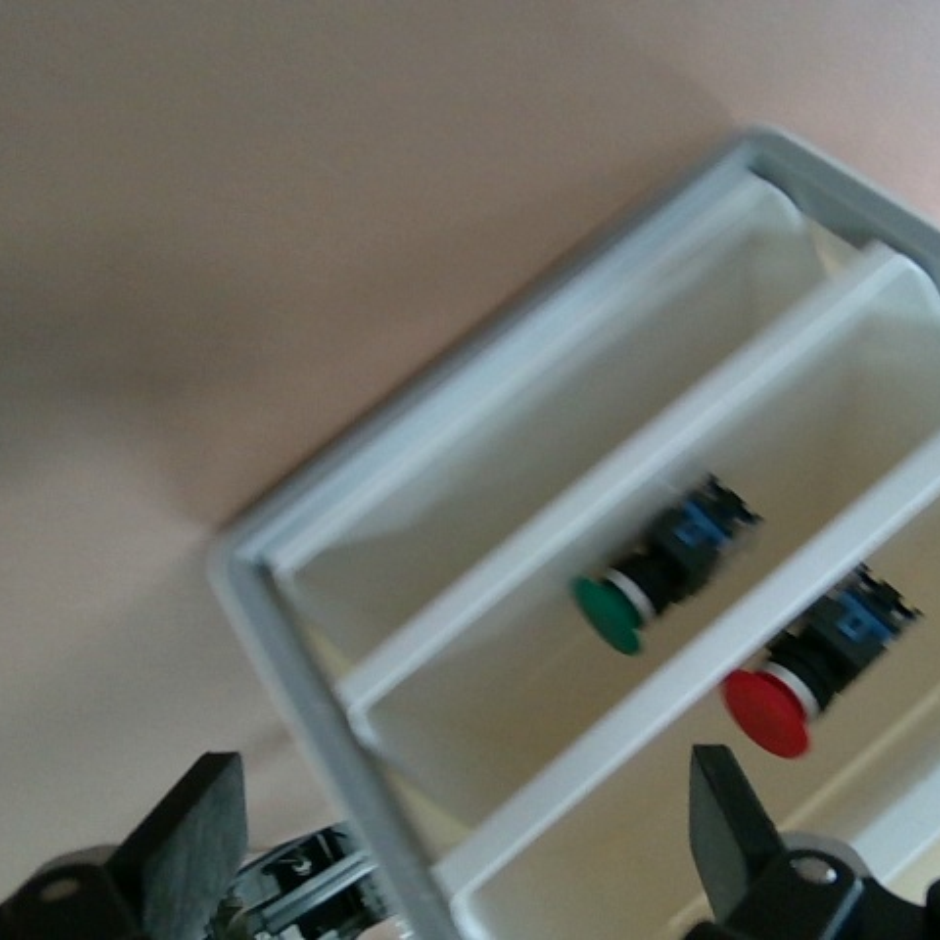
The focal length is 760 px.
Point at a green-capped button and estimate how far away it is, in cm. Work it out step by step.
Pixel: (615, 606)
Edge pixels: (583, 578), (639, 648)
Size in the image = sqrt((639 - 583)^2 + (648 - 578)^2) = 90 px
Actual size: about 3.7 cm
Distance from the camera = focal length * actual size / size in the image = 760 * 3.7 / 90 = 31.2 cm
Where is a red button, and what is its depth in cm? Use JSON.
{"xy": [774, 705], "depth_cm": 26.9}
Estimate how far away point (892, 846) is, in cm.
20.2
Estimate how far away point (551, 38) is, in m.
0.228
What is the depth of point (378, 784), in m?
0.248
